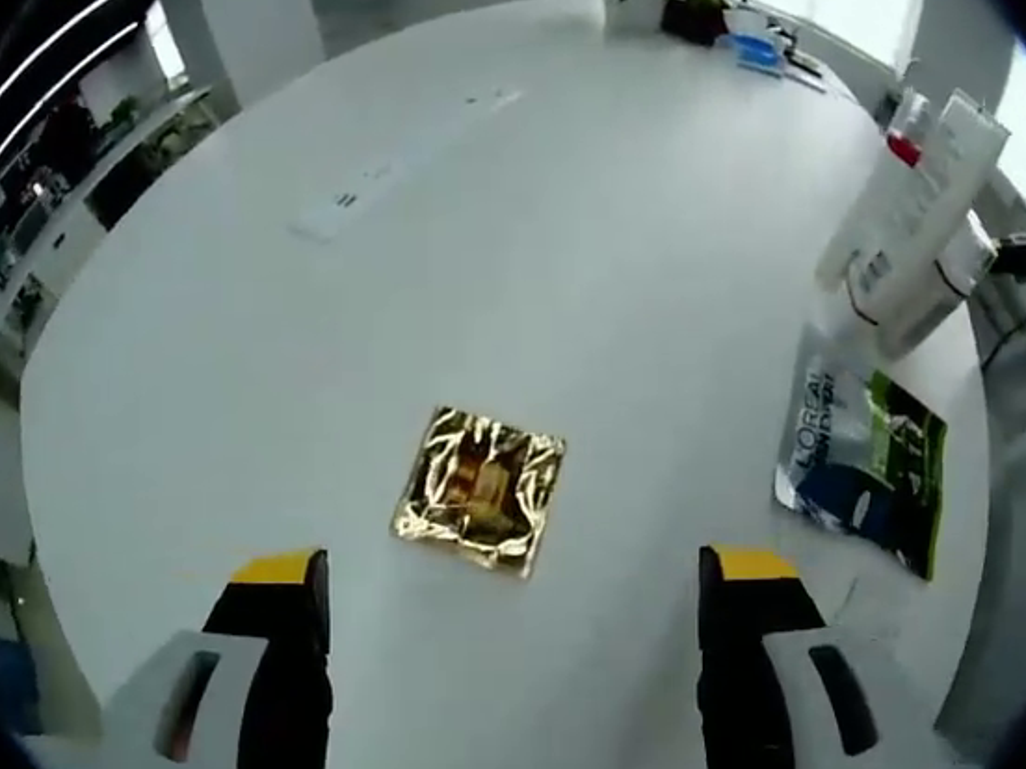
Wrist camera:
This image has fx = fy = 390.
<question>How wide should I open the fingers to get around the gold foil sachet seen at <484, 476>, in cm?</question>
<answer>~6 cm</answer>
<question>From this vantage point, how far off is the gold foil sachet seen at <484, 476>, in cm?</question>
<answer>~17 cm</answer>
